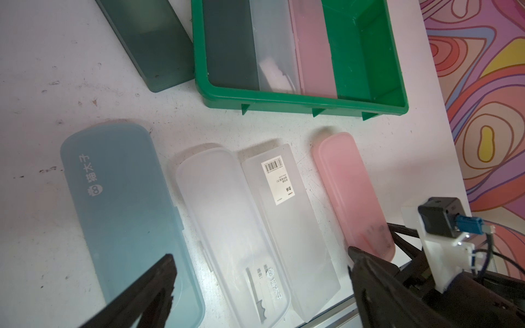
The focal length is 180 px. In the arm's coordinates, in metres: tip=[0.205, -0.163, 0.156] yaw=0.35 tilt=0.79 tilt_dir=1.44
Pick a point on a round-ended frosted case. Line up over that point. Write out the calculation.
Round-ended frosted case: at (227, 227)
Where the gripper would land: (215, 231)
Offset right in the picture ≈ 0.014 m
Offset up in the picture ≈ 0.003 m
Picture right, in the arm's axes = (cos(yaw), sin(yaw)) = (cos(0.35), sin(0.35)) = (0.939, 0.343)
Picture up, in the arm's axes = (-sin(yaw), cos(yaw)) = (-0.343, 0.939)
Move = offset right · picture right + offset up · picture up = 0.014 · (0.939, 0.343) + 0.003 · (-0.343, 0.939) = (0.012, 0.008) m
Target = tip + move = (0.205, -0.163) + (0.012, 0.008) = (0.217, -0.155) m
Distance to move = √(0.012² + 0.008²) = 0.014 m
Lined up already (within 0.02 m)? 0.014 < 0.02, so yes
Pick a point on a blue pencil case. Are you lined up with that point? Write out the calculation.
Blue pencil case: at (125, 216)
Where the gripper would land: (215, 231)
Offset right in the picture ≈ -0.087 m
Offset up in the picture ≈ 0.018 m
Picture right, in the arm's axes = (cos(yaw), sin(yaw)) = (cos(0.35), sin(0.35)) = (0.939, 0.343)
Picture up, in the arm's axes = (-sin(yaw), cos(yaw)) = (-0.343, 0.939)
Move = offset right · picture right + offset up · picture up = -0.087 · (0.939, 0.343) + 0.018 · (-0.343, 0.939) = (-0.088, -0.013) m
Target = tip + move = (0.205, -0.163) + (-0.088, -0.013) = (0.117, -0.176) m
Distance to move = √((-0.088)² + (-0.013)²) = 0.089 m
Lined up (within 0.02 m)? 0.089 ≥ 0.02, so no
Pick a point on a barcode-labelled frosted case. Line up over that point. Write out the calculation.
Barcode-labelled frosted case: at (287, 221)
Where the gripper would land: (215, 231)
Offset right in the picture ≈ 0.092 m
Offset up in the picture ≈ 0.008 m
Picture right, in the arm's axes = (cos(yaw), sin(yaw)) = (cos(0.35), sin(0.35)) = (0.939, 0.343)
Picture up, in the arm's axes = (-sin(yaw), cos(yaw)) = (-0.343, 0.939)
Move = offset right · picture right + offset up · picture up = 0.092 · (0.939, 0.343) + 0.008 · (-0.343, 0.939) = (0.084, 0.039) m
Target = tip + move = (0.205, -0.163) + (0.084, 0.039) = (0.289, -0.124) m
Distance to move = √(0.084² + 0.039²) = 0.093 m
Lined up already (within 0.02 m)? 0.093 ≥ 0.02, so no
